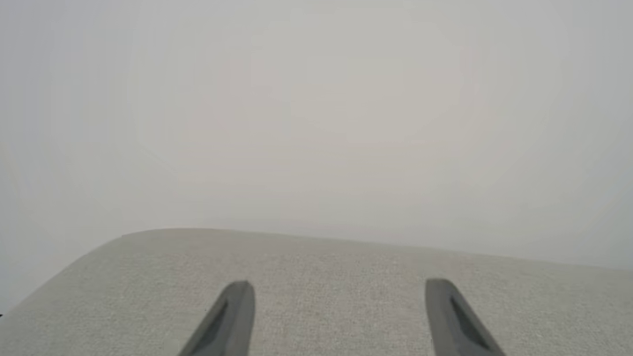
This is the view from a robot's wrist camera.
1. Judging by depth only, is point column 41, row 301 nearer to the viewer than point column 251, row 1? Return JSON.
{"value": true}
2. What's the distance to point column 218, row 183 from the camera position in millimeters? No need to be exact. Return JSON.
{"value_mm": 726}
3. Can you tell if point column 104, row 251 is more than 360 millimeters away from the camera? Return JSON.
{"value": true}
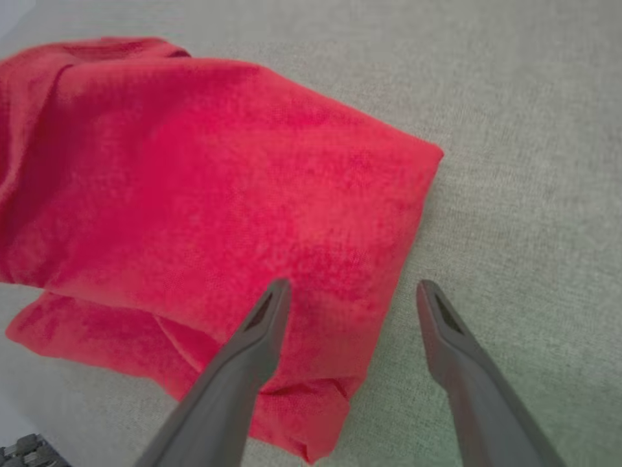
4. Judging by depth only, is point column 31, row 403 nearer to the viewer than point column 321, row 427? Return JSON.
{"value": false}
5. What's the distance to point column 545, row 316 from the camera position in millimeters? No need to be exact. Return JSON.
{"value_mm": 120}
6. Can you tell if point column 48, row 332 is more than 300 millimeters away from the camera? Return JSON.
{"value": false}
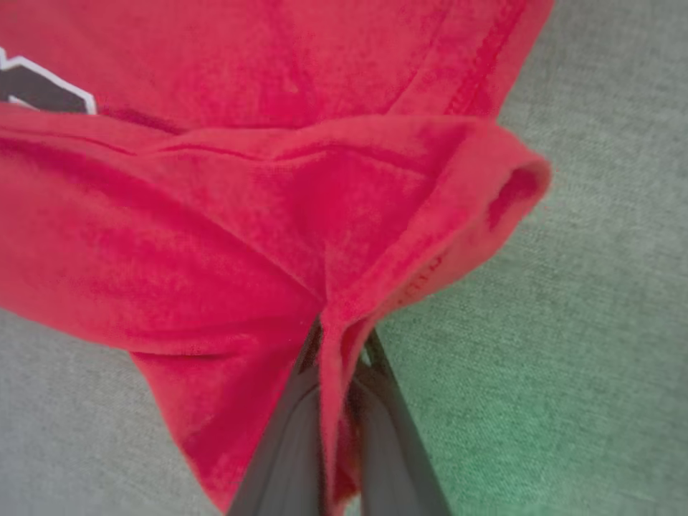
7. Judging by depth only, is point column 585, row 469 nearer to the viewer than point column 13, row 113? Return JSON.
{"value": true}
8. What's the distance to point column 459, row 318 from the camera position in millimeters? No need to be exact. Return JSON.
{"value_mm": 98}
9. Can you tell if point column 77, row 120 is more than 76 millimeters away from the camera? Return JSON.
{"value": true}
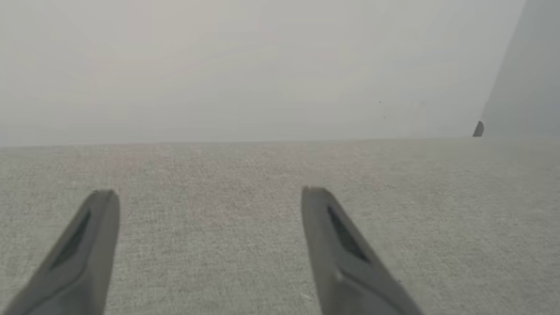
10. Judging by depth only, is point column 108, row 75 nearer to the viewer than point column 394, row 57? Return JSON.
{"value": true}
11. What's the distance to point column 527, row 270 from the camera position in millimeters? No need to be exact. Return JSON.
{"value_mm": 260}
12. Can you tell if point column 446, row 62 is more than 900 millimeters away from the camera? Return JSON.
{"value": false}
